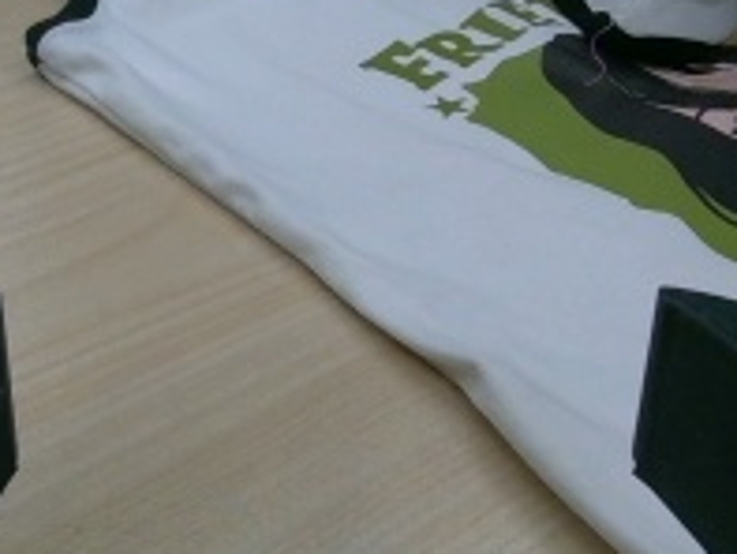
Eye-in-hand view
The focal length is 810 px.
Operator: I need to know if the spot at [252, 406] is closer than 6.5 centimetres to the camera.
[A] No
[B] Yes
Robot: [A] No
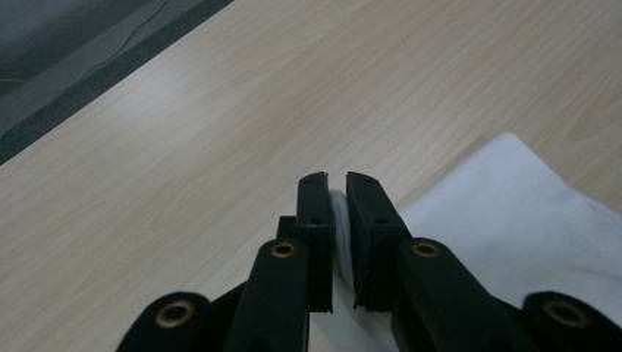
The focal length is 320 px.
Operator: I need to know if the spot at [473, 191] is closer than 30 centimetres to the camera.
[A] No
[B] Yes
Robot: [B] Yes
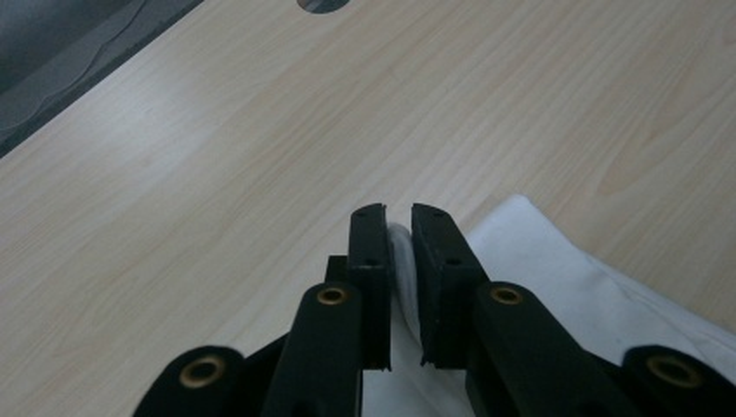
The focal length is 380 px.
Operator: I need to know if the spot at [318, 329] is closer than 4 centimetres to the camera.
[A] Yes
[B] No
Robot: [B] No
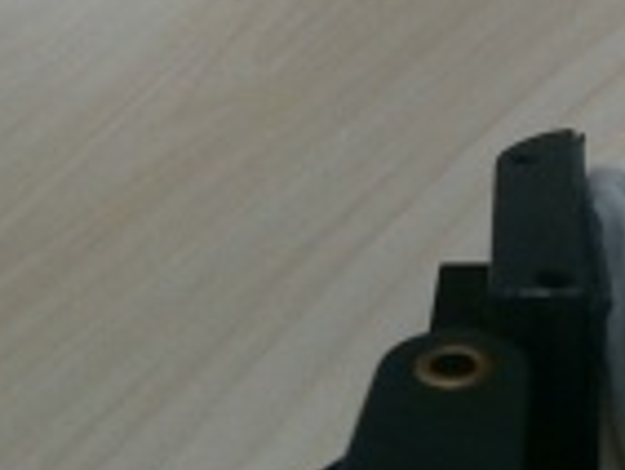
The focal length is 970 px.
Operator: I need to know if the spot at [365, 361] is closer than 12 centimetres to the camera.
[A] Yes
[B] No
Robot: [B] No
